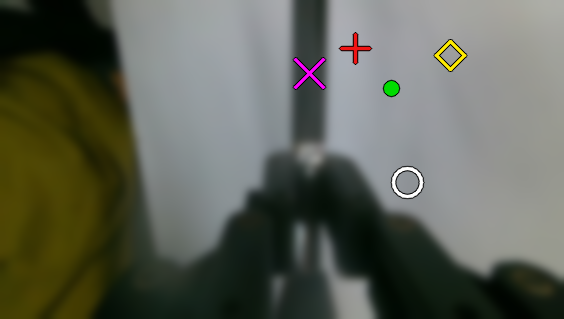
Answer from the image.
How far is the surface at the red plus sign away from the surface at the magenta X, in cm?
about 12.6 cm
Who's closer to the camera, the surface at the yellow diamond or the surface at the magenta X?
the surface at the magenta X
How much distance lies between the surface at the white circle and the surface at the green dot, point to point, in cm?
about 6.0 cm
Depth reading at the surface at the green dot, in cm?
about 18.3 cm
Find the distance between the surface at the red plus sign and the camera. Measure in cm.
about 18.8 cm
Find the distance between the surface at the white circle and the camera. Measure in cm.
about 17.7 cm
